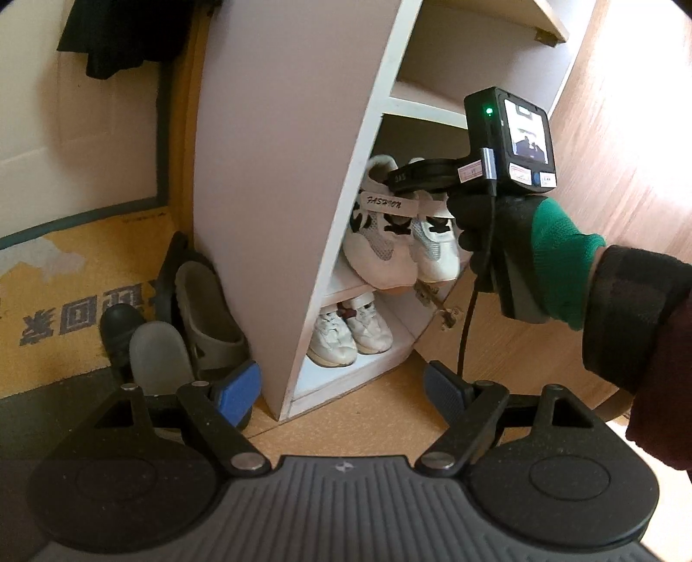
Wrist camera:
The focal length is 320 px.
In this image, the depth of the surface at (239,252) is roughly 417 millimetres.
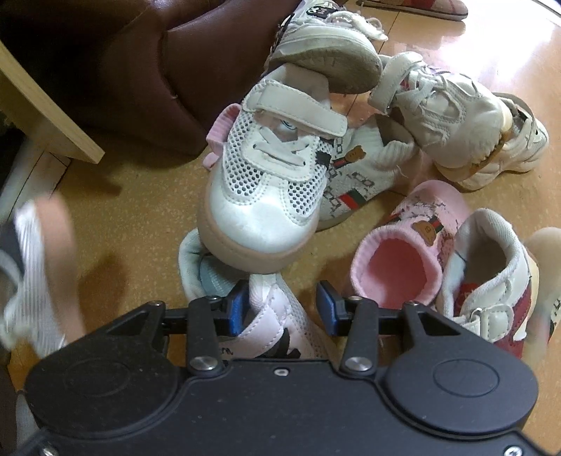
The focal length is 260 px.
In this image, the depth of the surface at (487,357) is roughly 48 millimetres.
